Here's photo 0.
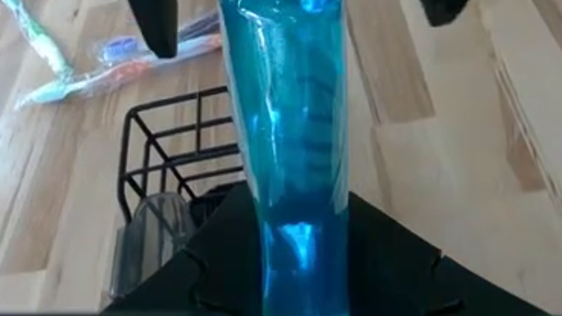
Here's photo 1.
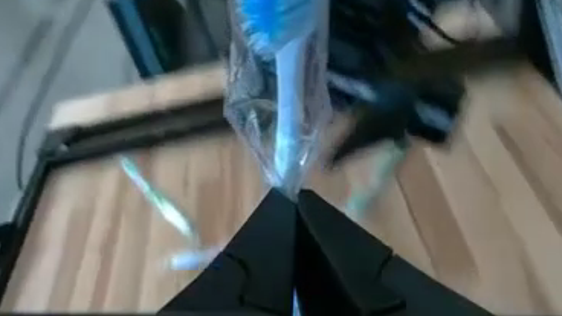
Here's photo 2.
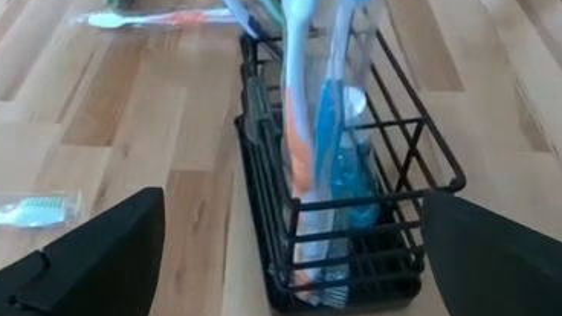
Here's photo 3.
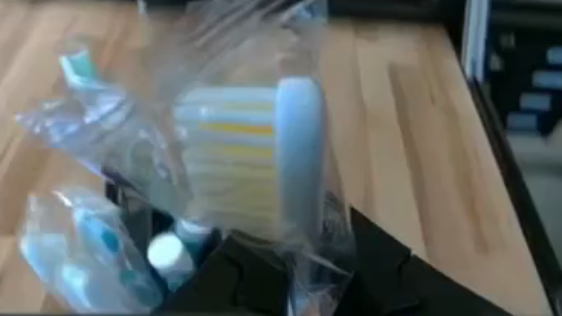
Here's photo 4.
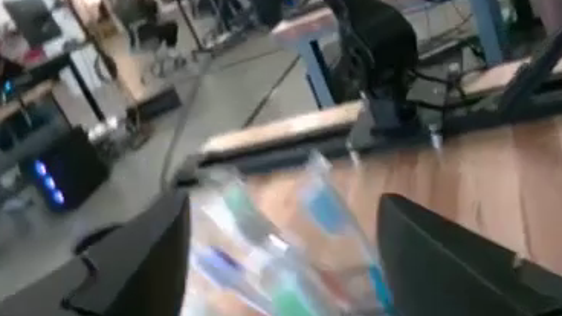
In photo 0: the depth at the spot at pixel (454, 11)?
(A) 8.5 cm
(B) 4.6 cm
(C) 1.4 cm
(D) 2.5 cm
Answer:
(A) 8.5 cm
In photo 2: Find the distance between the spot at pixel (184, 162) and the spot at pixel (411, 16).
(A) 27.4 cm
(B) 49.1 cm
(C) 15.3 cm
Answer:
(A) 27.4 cm
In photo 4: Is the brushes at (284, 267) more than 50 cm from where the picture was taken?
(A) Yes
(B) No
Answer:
(B) No
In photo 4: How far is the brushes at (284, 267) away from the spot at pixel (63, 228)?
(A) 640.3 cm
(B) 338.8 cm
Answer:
(B) 338.8 cm
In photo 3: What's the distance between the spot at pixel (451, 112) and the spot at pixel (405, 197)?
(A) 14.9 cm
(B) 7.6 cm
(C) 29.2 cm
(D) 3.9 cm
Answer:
(A) 14.9 cm
